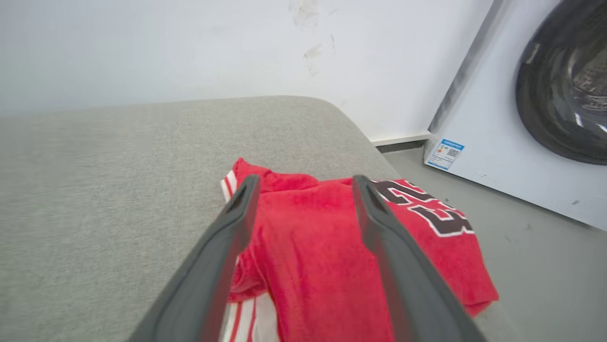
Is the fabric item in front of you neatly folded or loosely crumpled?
Loosely crumpled
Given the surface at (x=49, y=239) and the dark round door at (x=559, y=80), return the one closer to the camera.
The surface at (x=49, y=239), it seems.
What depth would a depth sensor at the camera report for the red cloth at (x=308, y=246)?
Looks like 15.7 cm.
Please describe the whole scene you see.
A red garment with white stripes and dark, white-edged lettering or numbers lies loosely on a grey surface, with your two dark gripper fingers in front of it. Behind it is a white wall with a few marks. At the upper right is part of a white appliance with a dark round door and a small blue and white label.
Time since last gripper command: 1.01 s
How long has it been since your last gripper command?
1.01 s
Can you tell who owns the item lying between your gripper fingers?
No, the photo can't show that.
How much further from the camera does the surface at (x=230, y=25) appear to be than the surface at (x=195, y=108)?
Around 12.1 cm deeper.
